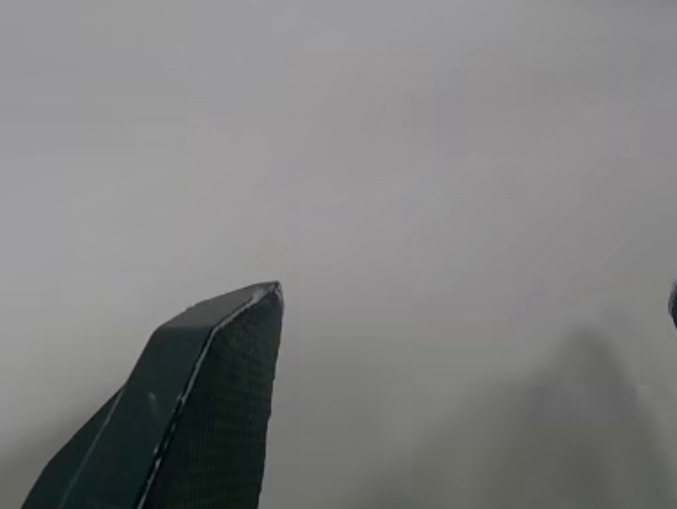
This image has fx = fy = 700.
Query: What's the depth of the surface at (208, 307) in this frame, in millimeters?
Result: roughly 89 mm
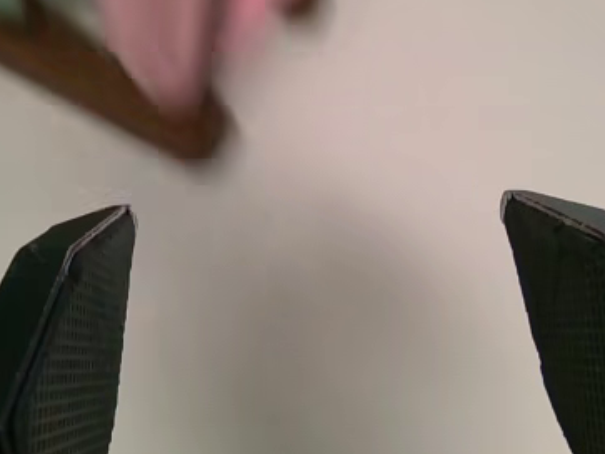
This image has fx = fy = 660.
Query: What's the depth of the surface at (107, 251) in this frame, in millimeters?
Result: roughly 86 mm
